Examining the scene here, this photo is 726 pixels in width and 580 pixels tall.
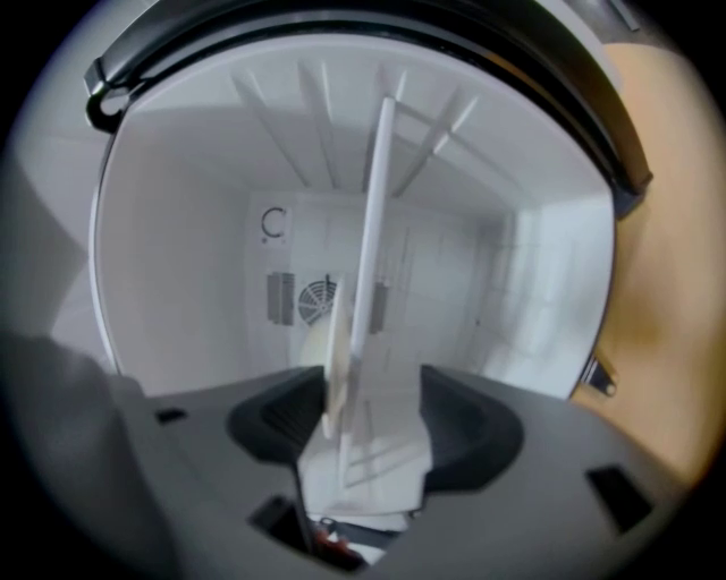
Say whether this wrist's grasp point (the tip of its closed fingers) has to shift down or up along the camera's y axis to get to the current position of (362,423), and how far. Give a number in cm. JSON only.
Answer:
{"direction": "down", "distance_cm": 16.2}

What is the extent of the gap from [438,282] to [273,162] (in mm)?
269

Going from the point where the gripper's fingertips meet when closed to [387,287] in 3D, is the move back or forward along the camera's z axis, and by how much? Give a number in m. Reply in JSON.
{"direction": "forward", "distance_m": 0.149}

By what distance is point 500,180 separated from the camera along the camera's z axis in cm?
11.8

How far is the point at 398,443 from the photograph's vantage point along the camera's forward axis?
0.631 feet

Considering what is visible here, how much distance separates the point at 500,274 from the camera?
0.204 metres

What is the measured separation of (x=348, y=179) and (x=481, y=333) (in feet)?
0.943

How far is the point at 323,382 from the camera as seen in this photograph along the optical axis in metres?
0.084

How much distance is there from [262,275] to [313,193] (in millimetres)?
148

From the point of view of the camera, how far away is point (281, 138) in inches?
3.97

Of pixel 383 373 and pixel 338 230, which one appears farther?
pixel 383 373

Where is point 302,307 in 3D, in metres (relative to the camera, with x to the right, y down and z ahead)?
(-0.098, 0.033, 0.252)

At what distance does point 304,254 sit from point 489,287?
283mm

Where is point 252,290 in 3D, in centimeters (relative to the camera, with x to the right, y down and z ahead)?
(-18.2, 0.8, 24.4)

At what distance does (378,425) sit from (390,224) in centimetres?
30.9

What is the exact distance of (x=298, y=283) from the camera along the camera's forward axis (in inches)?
9.82

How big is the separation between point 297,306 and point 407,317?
0.574 feet

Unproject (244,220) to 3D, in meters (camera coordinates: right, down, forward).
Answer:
(-0.181, -0.098, 0.215)

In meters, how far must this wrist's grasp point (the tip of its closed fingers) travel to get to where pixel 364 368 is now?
0.196

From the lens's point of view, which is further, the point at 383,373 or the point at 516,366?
the point at 383,373

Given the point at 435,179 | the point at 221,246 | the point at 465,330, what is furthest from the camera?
the point at 465,330

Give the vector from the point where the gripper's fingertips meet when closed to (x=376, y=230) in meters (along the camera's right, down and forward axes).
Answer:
(0.012, -0.081, -0.024)

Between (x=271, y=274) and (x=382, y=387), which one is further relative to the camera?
(x=382, y=387)

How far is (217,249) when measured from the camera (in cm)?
17.0

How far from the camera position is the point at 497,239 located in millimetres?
210

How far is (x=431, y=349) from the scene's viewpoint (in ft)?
0.917

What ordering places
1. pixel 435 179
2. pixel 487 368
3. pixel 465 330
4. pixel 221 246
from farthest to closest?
pixel 465 330, pixel 487 368, pixel 221 246, pixel 435 179
